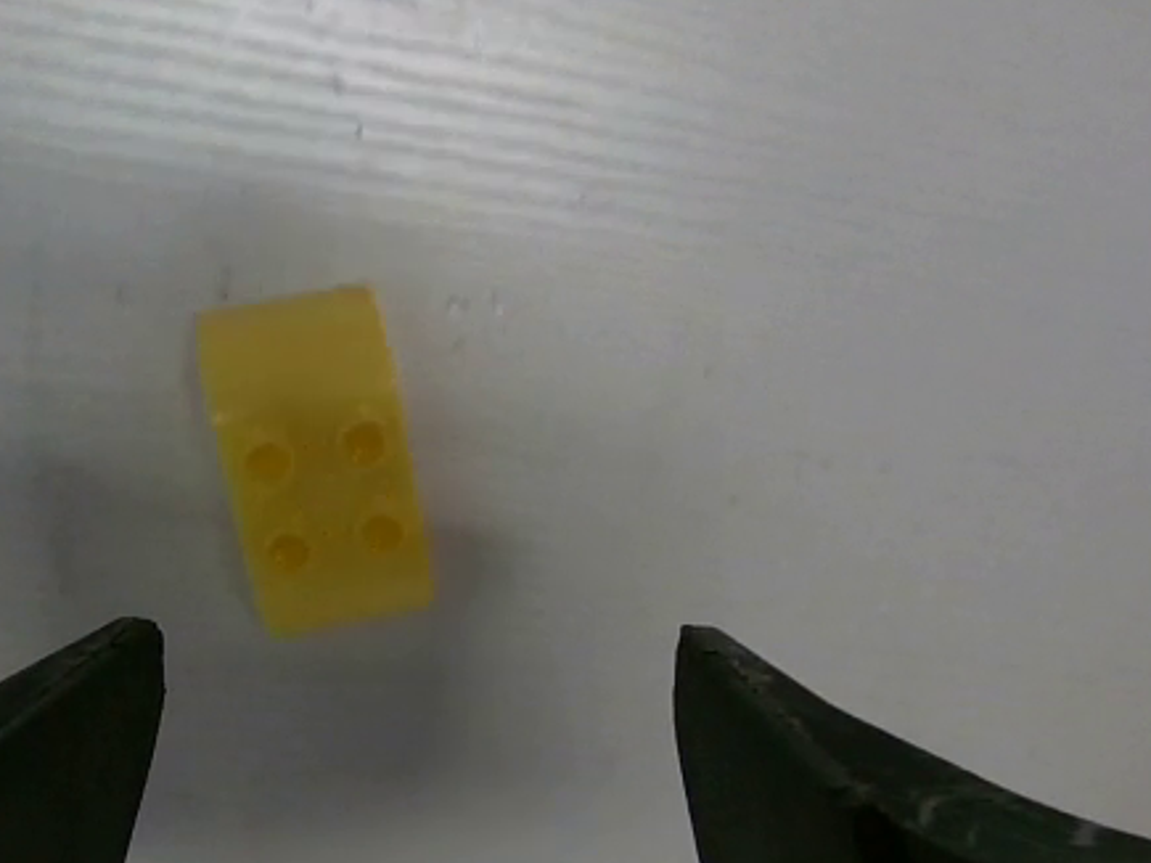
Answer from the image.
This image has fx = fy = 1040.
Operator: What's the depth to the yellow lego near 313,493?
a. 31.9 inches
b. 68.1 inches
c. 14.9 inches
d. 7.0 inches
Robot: d
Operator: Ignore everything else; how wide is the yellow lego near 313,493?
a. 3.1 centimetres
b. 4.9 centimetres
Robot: a
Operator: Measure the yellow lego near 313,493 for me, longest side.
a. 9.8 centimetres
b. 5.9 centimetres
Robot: b
